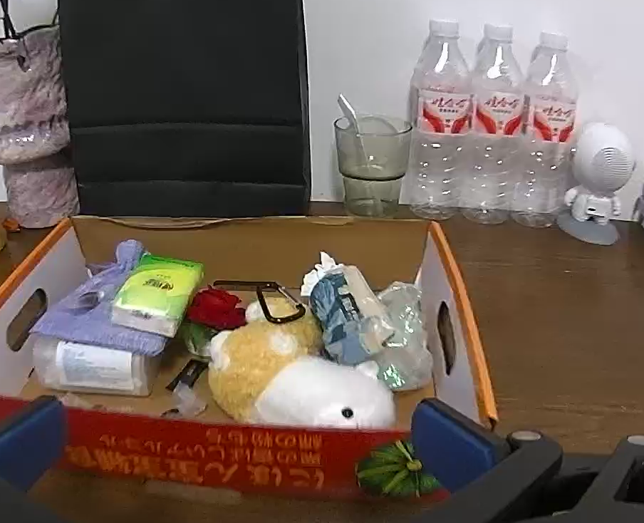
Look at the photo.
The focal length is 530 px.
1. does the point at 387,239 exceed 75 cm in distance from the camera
no
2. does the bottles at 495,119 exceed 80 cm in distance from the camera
no
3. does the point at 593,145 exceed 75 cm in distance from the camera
no
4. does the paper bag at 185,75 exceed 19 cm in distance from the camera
yes
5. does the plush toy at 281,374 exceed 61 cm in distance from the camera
no
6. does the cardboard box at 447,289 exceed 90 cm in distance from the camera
no
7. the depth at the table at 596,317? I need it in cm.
44.5
